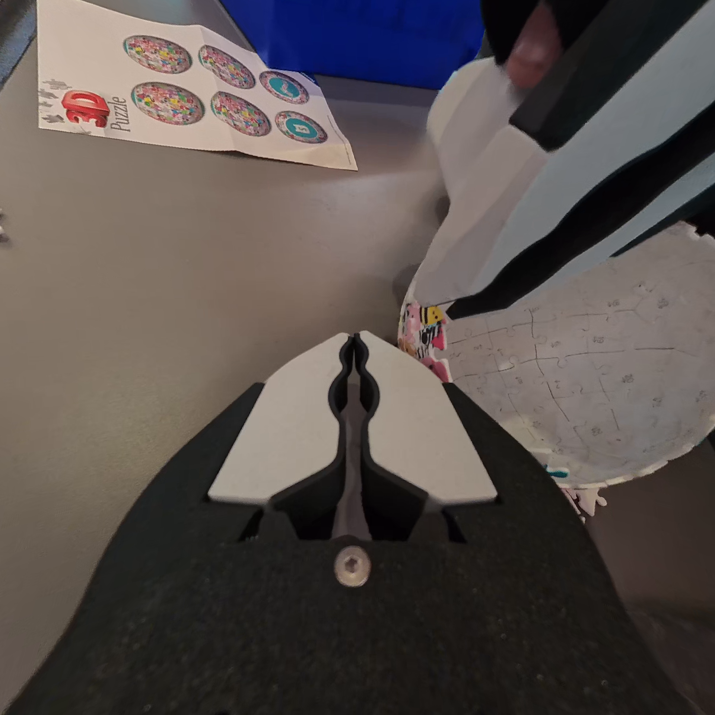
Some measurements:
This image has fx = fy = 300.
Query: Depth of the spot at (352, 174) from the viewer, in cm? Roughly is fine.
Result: About 27 centimeters
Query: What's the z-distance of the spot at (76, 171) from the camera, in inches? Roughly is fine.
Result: About 7 inches
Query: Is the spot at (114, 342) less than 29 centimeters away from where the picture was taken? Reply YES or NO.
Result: YES
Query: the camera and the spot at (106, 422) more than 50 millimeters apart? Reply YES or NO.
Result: YES
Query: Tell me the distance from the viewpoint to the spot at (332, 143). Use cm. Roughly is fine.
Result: About 27 centimeters
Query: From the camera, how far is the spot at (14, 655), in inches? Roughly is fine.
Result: About 4 inches
